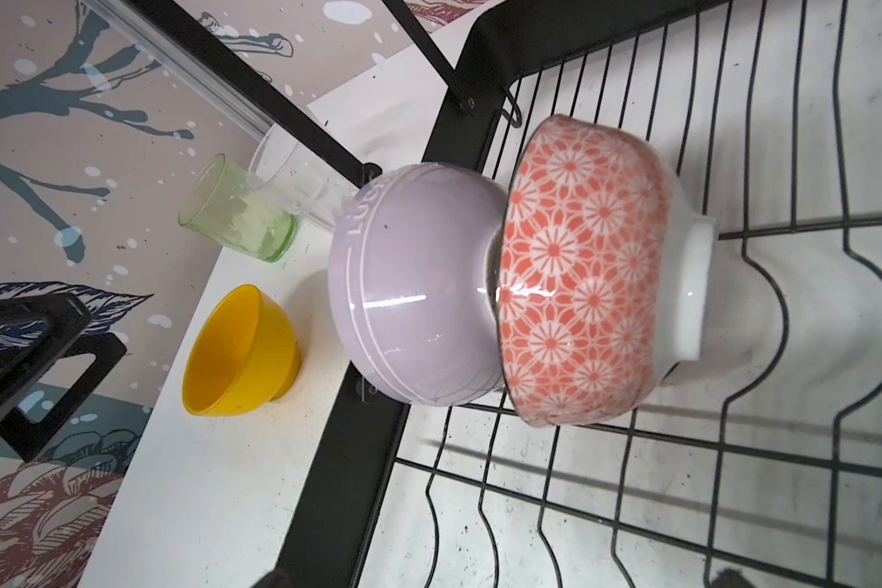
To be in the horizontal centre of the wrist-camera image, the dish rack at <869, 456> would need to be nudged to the left.
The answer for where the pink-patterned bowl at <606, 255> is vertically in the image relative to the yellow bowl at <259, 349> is up.
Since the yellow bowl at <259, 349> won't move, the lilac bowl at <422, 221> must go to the left in the image to meet it.
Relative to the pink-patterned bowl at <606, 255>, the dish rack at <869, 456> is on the right in the image.
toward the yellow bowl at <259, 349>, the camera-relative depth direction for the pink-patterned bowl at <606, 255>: farther
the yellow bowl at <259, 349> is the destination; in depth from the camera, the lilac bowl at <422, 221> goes farther
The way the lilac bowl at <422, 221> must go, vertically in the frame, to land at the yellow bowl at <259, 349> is down.
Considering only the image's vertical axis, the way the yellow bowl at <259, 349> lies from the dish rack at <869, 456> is up.
